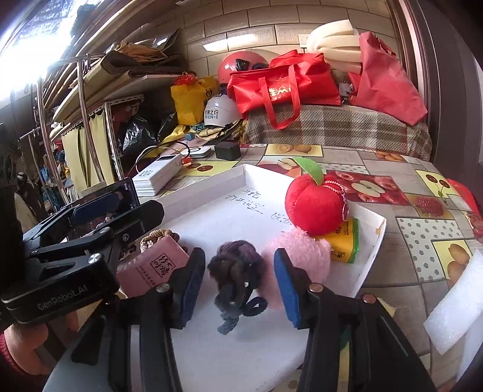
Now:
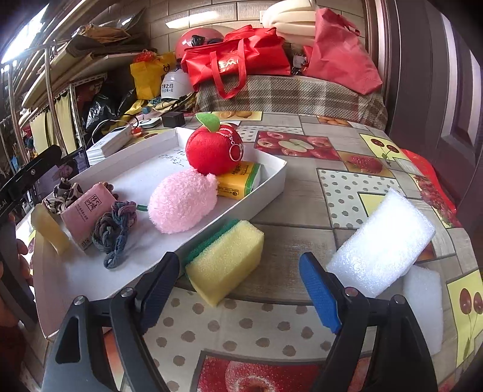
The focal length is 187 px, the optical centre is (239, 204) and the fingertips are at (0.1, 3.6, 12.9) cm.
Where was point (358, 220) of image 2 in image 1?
[436, 271]
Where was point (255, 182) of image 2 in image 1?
[360, 243]
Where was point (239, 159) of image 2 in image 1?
[345, 218]
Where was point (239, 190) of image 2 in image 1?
[345, 253]
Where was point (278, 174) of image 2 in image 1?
[382, 233]
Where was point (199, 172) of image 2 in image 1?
[310, 235]
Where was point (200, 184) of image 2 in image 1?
[321, 255]
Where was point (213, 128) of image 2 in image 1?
[318, 179]
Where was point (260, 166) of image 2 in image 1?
[357, 222]
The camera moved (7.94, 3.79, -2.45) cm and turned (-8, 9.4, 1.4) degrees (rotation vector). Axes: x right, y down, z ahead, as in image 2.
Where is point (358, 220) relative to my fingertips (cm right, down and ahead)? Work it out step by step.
Same point in image 1: (436, 271)
Lens distortion: too large to triangulate
Depth ~ 18.8 cm
Right of the camera ~ 14.2 cm
Down from the camera ~ 1.9 cm
From the fingertips = (right, down, depth) - fingertips = (14.2, 1.9, 18.8) - (0.1, 3.6, 12.9) = (14.1, -1.7, 5.9) cm
Between the fingers? no
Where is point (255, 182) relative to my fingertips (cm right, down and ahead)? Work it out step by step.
Same point in image 1: (360, 243)
Lens distortion: too large to triangulate
Depth ~ 21.3 cm
Right of the camera = (x - centre x) * depth / focal length = (255 - 239) * 21.3 / 187 = 1.8 cm
Down from the camera = (y - centre y) * depth / focal length = (182 - 204) * 21.3 / 187 = -2.5 cm
From the fingertips = (right, down, depth) - fingertips = (1.8, -2.5, 21.3) - (0.1, 3.6, 12.9) = (1.7, -6.1, 8.4) cm
Between the fingers? no
